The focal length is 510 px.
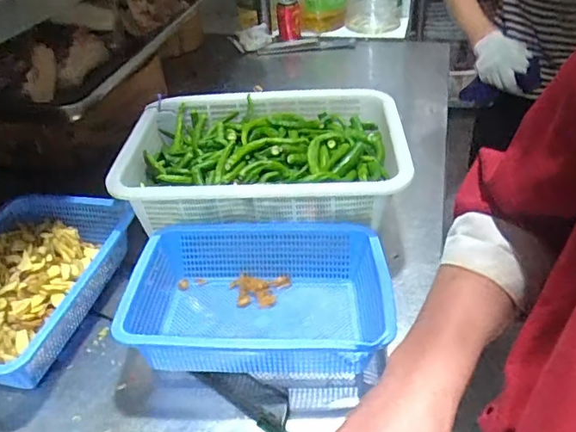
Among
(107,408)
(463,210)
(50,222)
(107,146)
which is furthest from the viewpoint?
(107,146)

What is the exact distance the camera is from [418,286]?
0.72 metres

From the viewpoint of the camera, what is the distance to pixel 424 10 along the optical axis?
254.1 centimetres

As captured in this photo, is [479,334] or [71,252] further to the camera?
[71,252]

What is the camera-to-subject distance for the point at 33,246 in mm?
727

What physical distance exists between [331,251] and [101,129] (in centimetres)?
59.5

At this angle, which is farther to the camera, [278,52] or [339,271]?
[278,52]

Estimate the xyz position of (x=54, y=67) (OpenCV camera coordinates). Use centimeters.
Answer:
(-41.7, -26.5, 90.0)

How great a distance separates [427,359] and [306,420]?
285 millimetres

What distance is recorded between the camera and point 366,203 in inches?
27.70

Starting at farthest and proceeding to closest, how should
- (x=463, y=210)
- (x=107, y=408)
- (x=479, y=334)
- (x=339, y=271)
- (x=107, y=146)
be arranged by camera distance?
(x=107, y=146)
(x=339, y=271)
(x=107, y=408)
(x=463, y=210)
(x=479, y=334)

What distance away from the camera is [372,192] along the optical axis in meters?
0.67

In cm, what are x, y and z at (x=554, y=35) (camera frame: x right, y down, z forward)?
(54.1, -36.8, 107.0)

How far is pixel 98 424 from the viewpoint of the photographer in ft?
1.89

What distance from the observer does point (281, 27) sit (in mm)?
1500

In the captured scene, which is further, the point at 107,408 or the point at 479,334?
the point at 107,408

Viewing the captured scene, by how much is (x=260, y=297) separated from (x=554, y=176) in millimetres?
449

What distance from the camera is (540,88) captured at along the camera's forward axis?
3.364ft

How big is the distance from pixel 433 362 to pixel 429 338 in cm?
1.8

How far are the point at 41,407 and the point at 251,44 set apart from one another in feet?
3.90

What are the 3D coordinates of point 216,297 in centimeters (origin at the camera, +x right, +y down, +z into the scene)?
(-10.1, 11.5, 71.9)

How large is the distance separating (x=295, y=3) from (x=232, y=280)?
40.14 inches

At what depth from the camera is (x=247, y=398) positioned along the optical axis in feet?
1.91
